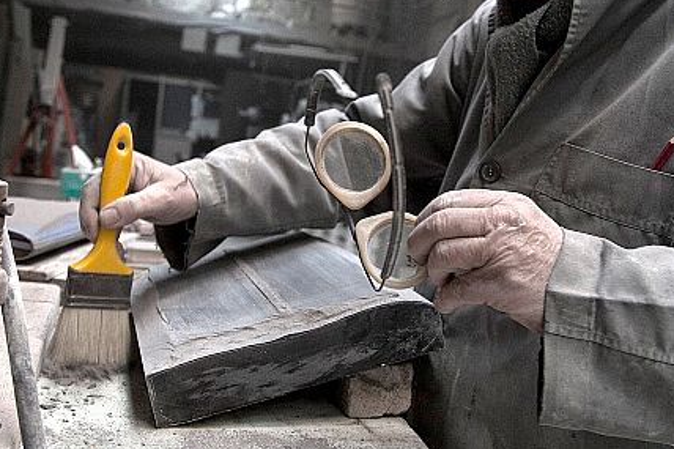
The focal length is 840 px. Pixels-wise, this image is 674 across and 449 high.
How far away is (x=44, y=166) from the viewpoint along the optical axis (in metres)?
5.53

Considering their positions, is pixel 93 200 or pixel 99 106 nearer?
pixel 93 200

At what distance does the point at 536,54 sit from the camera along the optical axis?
1.21 metres

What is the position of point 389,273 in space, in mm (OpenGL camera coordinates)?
(65, -59, -1023)

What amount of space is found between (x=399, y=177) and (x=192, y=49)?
28.9 ft

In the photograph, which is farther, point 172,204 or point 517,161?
point 172,204

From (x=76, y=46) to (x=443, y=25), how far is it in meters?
9.52

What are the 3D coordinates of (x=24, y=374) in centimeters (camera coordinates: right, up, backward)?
(-31, -15, -86)

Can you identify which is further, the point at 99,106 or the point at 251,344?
the point at 99,106

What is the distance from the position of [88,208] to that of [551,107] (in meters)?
0.76

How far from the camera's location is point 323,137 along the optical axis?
113 centimetres

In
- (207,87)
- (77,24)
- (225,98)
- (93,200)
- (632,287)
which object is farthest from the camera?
(77,24)

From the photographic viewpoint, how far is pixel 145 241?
2496 mm

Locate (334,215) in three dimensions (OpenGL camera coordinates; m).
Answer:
(0.00, 0.02, -1.65)

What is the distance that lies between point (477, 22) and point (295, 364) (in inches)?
34.7

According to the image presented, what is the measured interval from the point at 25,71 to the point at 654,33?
8211 mm

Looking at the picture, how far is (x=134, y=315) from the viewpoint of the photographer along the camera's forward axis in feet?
4.26

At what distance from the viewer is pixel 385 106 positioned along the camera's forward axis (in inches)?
38.3

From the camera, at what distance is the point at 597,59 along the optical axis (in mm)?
1163

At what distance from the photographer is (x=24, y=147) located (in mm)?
5468

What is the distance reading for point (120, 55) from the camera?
11.1m

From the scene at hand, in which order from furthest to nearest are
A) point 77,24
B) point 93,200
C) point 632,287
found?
point 77,24, point 93,200, point 632,287

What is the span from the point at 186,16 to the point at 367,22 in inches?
166
